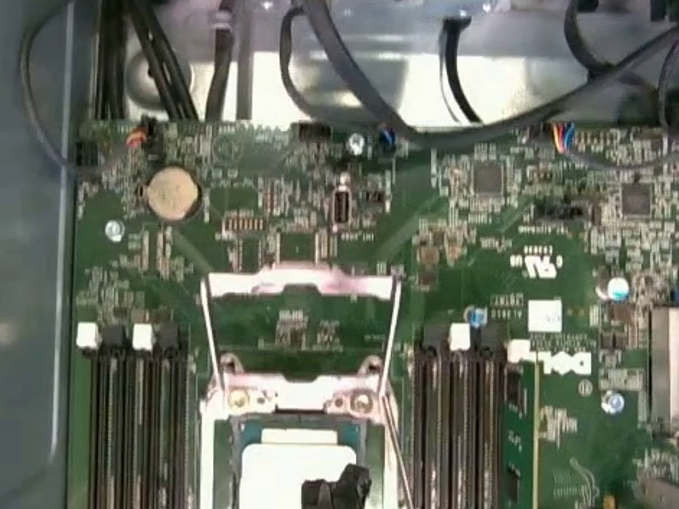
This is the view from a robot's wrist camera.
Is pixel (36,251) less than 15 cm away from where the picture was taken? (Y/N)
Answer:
N.
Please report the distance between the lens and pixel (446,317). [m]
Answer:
0.226 m.
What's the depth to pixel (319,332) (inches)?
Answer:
8.8 in.
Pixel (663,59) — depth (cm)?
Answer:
23.0 cm.
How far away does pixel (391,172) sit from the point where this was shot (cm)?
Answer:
22.8 cm.
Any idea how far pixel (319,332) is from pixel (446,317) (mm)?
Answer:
50 mm.
